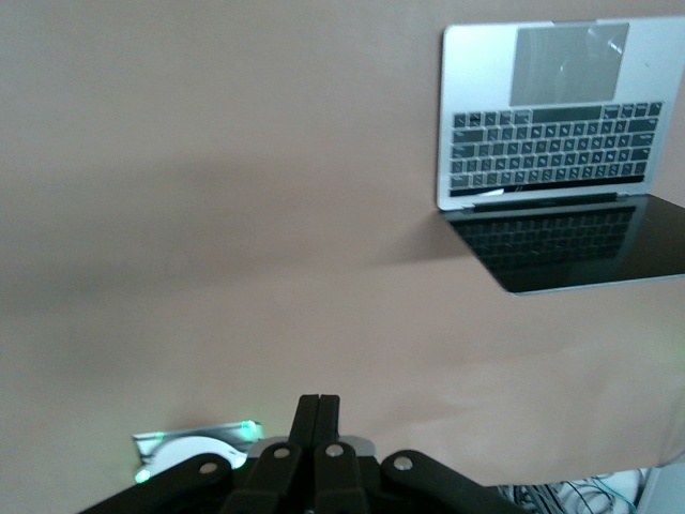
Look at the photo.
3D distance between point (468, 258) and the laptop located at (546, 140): 180 mm
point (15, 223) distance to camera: 487 mm
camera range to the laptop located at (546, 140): 519 mm
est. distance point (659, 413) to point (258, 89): 887 mm
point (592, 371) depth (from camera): 699 mm
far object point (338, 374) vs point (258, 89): point (338, 374)
